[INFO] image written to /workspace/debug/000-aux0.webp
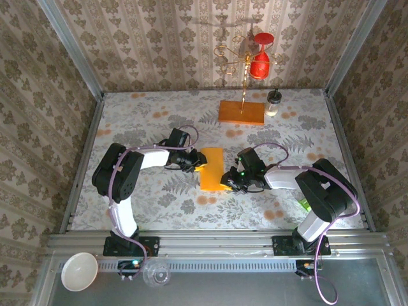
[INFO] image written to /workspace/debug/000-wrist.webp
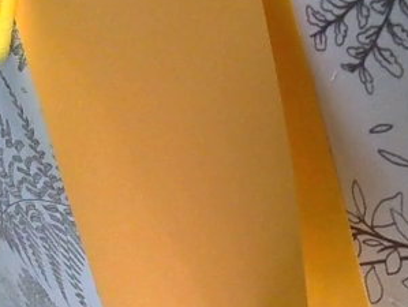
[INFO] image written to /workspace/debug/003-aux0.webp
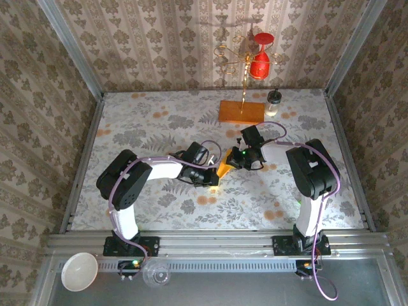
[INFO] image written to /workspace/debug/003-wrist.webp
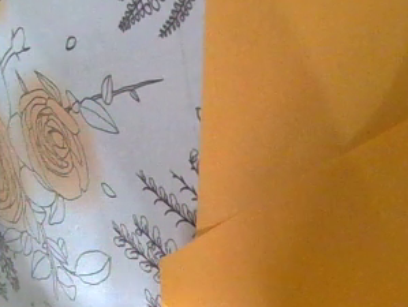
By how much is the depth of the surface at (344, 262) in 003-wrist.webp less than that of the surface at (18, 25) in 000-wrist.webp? 3.0 in
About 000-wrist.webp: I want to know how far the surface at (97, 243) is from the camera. 6.5 in
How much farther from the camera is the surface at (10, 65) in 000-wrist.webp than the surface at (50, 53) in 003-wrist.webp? 2.3 in
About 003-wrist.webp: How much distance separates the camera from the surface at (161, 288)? 4.2 in
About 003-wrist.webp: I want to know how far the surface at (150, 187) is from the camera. 4.0 in
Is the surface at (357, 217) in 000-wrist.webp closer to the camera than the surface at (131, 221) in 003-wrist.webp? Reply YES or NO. YES
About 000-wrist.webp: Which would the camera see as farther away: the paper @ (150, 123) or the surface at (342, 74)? the paper @ (150, 123)
